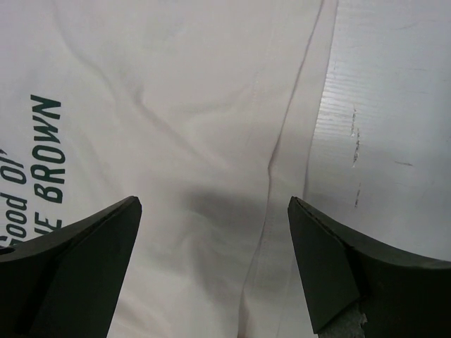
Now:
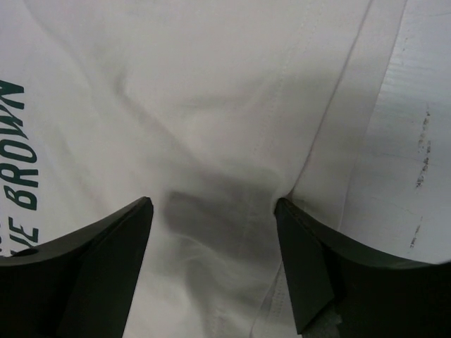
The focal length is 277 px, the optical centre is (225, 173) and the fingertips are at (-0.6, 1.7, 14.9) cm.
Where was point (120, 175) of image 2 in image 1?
[136, 169]
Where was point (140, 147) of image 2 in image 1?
[153, 145]
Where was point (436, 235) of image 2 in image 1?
[371, 196]
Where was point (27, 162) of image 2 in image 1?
[56, 163]
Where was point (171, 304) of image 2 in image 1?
[177, 272]
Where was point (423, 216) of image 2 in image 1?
[361, 182]
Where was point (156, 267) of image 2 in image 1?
[164, 243]
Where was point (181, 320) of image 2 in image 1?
[186, 284]
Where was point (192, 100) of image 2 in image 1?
[192, 107]
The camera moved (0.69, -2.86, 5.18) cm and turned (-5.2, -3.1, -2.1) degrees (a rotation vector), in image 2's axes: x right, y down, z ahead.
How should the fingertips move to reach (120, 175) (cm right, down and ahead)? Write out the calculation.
In image 1: (136, 169)
Lens distortion: small
With the camera's turn undone = (136, 169) rotated by (5.2, 3.1, 2.1) degrees = (152, 141)
Parallax in y = 141 − 175 = -34 px
Pixels from centre = 141 − 173 = -32 px
Depth = (focal length × move down − pixels from centre × move ahead) / parallax = (277 × (-2.86) − (-32) × 5.18) / (-34) = (-792.22 − (-165.76)) / (-34) = -626.46 / (-34) = 18.4 cm
Right of the camera = (x − centre x) × depth / focal length = (120 − 225) × 18.4 / 277 = -7.0 cm
Down from the camera = (y − centre y) × depth / focal length = (175 − 173) × 18.4 / 277 = 0.1 cm
Offset = (right, down, depth) − fingertips = (-7.0, 0.1, 18.4) − (-0.6, 1.7, 14.9) = (-6.4, -1.6, 3.5) cm
Between the fingers? no
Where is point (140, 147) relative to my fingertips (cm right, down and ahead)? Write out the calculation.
In image 1: (153, 145)
Lens distortion: small
With the camera's turn undone = (153, 145) rotated by (5.2, 3.1, 2.1) degrees = (169, 117)
Parallax in y = 117 − 147 = -30 px
Pixels from centre = 117 − 173 = -56 px
Depth = (focal length × move down − pixels from centre × move ahead) / parallax = (277 × (-2.86) − (-56) × 5.18) / (-30) = (-792.22 − (-290.08)) / (-30) = -502.14 / (-30) = 16.7 cm
Right of the camera = (x − centre x) × depth / focal length = (140 − 225) × 16.7 / 277 = -5.1 cm
Down from the camera = (y − centre y) × depth / focal length = (147 − 173) × 16.7 / 277 = -1.6 cm
Offset = (right, down, depth) − fingertips = (-5.1, -1.6, 16.7) − (-0.6, 1.7, 14.9) = (-4.5, -3.3, 1.8) cm
Between the fingers? no
